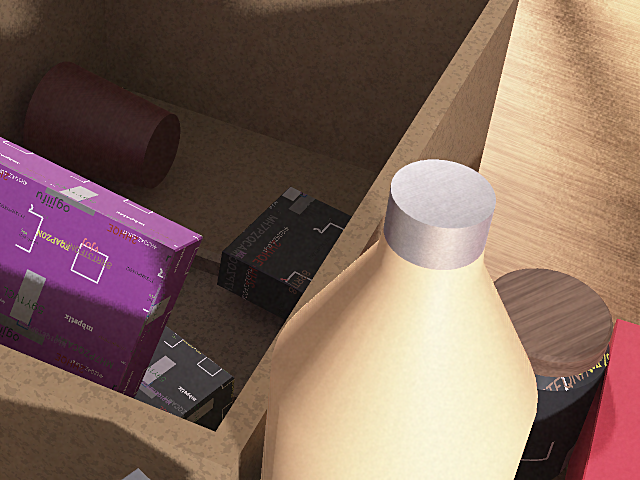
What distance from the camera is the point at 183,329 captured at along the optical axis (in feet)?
2.263

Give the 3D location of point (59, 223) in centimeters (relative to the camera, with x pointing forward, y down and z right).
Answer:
(50.9, -0.7, -11.5)

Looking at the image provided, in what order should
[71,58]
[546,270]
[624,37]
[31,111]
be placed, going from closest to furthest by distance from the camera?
[546,270], [31,111], [71,58], [624,37]

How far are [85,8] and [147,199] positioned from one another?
5.64 inches

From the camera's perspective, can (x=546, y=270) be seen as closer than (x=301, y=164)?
Yes

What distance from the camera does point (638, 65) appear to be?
962 mm

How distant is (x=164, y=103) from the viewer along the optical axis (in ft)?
2.817

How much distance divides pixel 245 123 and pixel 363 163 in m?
0.093

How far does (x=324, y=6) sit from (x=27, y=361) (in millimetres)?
382

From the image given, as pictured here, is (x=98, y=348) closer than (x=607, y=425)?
Yes

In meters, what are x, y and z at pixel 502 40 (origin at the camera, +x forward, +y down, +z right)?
(0.699, -0.121, 0.111)

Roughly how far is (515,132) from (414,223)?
0.578m

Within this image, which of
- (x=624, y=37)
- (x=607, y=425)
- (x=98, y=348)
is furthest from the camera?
(x=624, y=37)

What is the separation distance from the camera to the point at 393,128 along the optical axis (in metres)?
0.790

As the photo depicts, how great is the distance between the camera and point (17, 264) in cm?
51.6

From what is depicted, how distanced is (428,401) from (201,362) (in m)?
0.256

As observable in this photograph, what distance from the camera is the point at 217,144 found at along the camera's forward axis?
828mm

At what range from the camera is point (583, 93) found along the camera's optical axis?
92.4 cm

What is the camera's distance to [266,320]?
70.1cm

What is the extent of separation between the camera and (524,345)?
56.6 centimetres

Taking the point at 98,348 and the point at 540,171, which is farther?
the point at 540,171

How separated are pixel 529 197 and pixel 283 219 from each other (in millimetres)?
206

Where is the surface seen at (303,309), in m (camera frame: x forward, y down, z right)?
(0.380, 0.023, -0.005)
